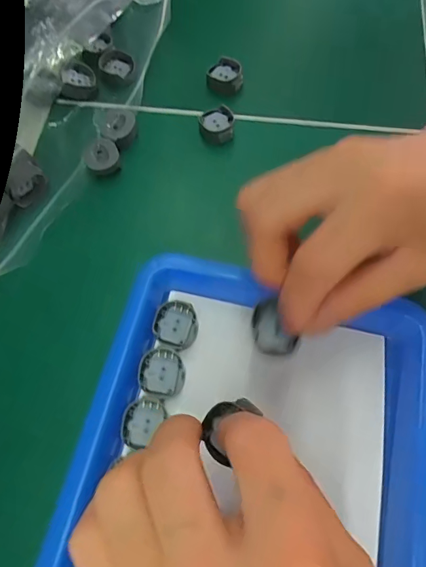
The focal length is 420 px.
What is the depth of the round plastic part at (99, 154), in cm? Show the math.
Opposite edges: (101, 138), (101, 175)
Real size ≈ 2.7 cm
Size in the image = 175 - 138 = 37 px
Distance = focal length × real size / size in the image = 420 × 2.7 / 37 = 30.6 cm
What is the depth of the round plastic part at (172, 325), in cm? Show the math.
Opposite edges: (176, 300), (177, 351)
Real size ≈ 3.1 cm
Size in the image = √((177 - 176)² + (351 - 300)²) = 51 px
Distance = focal length × real size / size in the image = 420 × 3.1 / 51 = 25.5 cm
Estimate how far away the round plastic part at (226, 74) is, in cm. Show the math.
Opposite edges: (224, 56), (224, 96)
Real size ≈ 3.2 cm
Size in the image = 96 - 56 = 40 px
Distance = focal length × real size / size in the image = 420 × 3.2 / 40 = 33.6 cm
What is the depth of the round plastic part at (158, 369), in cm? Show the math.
Opposite edges: (162, 347), (162, 398)
Real size ≈ 3.0 cm
Size in the image = 398 - 347 = 51 px
Distance = focal length × real size / size in the image = 420 × 3.0 / 51 = 24.7 cm
